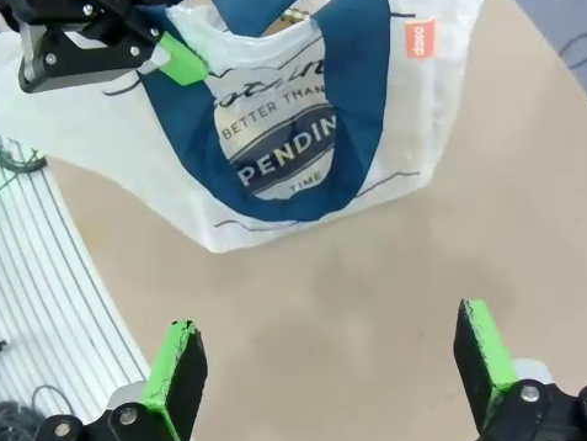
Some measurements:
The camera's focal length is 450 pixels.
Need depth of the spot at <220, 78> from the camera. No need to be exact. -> 25 centimeters
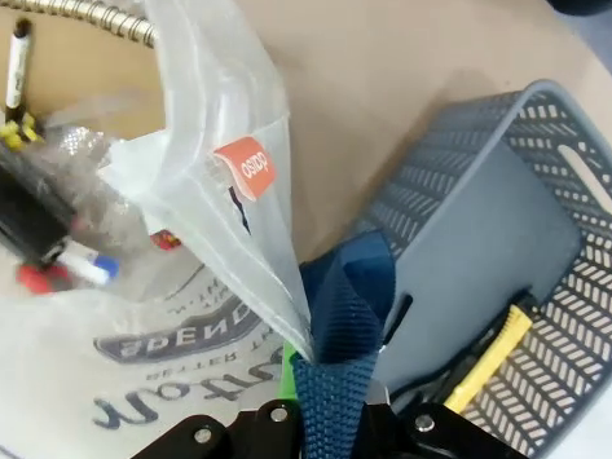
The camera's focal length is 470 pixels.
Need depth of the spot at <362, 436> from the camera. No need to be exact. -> 9 centimeters
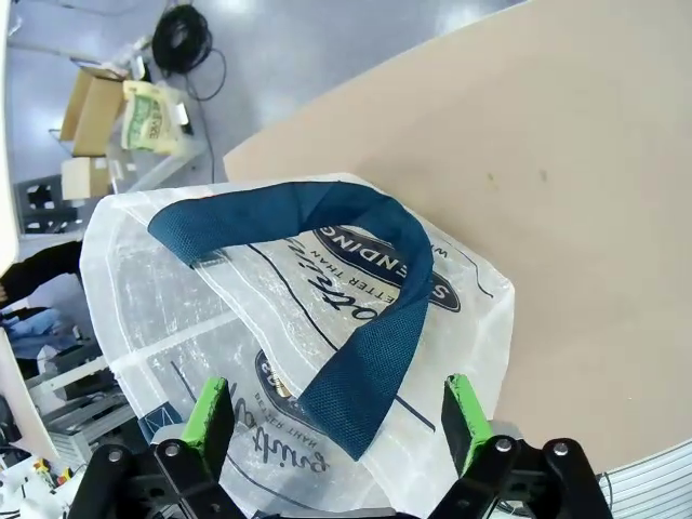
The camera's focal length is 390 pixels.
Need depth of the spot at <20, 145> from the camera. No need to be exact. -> 193 centimeters
